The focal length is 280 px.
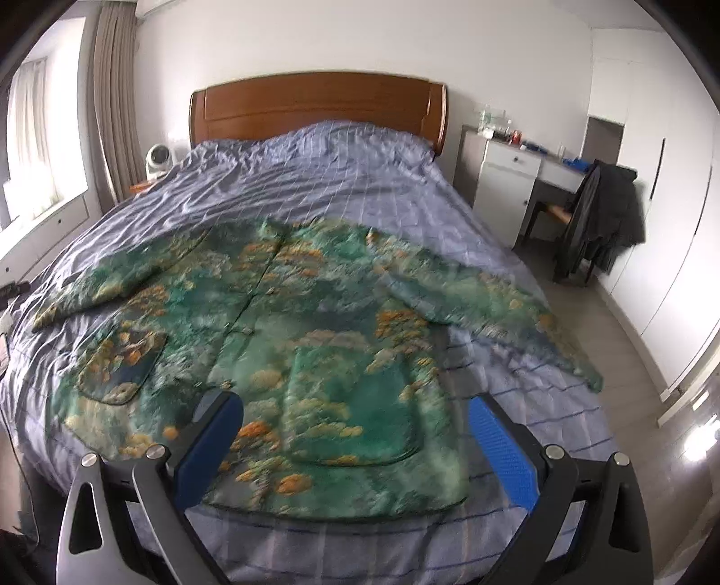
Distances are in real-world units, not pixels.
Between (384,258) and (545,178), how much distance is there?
1.675m

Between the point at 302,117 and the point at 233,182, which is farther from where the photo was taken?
the point at 302,117

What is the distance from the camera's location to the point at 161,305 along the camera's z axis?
37.3 centimetres

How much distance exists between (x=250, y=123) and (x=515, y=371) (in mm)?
1960

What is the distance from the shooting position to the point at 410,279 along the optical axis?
441 mm

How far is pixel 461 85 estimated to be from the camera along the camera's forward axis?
1340 millimetres

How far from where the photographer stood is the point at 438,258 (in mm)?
502

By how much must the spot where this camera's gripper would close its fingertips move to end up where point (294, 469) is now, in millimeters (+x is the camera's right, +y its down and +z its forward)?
(-50, 100, 77)

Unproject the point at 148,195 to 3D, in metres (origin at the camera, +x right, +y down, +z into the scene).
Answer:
(-0.903, -0.510, 0.903)

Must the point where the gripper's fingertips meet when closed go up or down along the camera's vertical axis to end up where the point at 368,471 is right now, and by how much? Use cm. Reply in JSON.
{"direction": "down", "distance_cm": 10.0}

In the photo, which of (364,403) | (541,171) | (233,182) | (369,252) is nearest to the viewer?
(364,403)

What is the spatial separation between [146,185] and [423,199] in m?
1.868

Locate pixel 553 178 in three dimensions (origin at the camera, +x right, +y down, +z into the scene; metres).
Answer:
(1.348, -0.884, 1.318)

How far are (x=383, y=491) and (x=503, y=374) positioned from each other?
0.745 ft

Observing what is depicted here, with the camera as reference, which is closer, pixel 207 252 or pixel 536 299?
pixel 536 299

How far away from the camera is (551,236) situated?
194.5 centimetres

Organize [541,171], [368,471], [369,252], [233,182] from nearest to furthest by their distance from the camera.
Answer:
1. [368,471]
2. [369,252]
3. [233,182]
4. [541,171]

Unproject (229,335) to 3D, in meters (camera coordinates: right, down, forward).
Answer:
(-0.156, 0.032, 0.328)

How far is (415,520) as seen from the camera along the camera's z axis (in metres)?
0.197

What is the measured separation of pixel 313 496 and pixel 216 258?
0.456 metres

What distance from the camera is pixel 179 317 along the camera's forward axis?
35.6 centimetres

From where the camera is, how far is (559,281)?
1.517 m

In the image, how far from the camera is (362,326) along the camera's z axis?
35.0cm

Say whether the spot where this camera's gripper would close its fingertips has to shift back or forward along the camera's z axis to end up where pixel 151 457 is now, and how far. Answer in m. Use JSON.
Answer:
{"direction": "back", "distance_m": 0.070}

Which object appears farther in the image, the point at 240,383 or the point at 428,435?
the point at 240,383

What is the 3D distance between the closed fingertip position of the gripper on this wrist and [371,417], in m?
0.137

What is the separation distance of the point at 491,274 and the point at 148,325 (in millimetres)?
586
